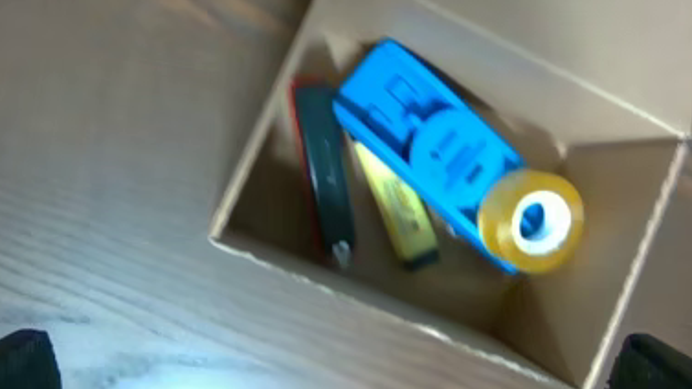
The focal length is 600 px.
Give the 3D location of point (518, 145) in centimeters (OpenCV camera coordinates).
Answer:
(10.8, -3.1, 37.6)

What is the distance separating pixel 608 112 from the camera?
29.6 cm

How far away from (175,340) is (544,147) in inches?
9.96

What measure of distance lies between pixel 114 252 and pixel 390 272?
160 mm

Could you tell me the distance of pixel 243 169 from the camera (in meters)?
0.249

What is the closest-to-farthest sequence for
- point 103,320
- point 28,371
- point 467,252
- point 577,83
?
point 28,371 → point 577,83 → point 103,320 → point 467,252

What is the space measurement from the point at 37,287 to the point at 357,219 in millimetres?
184

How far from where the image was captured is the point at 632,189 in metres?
0.307

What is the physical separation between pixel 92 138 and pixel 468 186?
0.211 meters

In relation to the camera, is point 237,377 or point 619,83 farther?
point 237,377

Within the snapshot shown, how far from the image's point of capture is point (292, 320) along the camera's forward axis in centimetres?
35.6

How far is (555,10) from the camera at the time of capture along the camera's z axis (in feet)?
0.916

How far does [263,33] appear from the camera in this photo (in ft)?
1.129

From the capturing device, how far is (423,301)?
1.209ft

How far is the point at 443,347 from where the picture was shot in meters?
0.375

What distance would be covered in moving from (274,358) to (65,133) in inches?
6.94

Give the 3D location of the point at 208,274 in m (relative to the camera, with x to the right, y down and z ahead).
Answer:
(-0.080, 0.046, 0.346)

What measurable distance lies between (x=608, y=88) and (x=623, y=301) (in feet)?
0.327

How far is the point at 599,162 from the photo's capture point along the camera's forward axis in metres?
0.344

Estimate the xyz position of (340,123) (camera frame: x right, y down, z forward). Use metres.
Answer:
(-0.003, -0.039, 0.324)

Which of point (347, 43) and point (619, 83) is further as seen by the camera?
point (347, 43)

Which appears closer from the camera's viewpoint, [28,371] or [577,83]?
[28,371]

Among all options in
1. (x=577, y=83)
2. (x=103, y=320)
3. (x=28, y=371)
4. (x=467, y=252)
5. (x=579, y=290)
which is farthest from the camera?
(x=467, y=252)
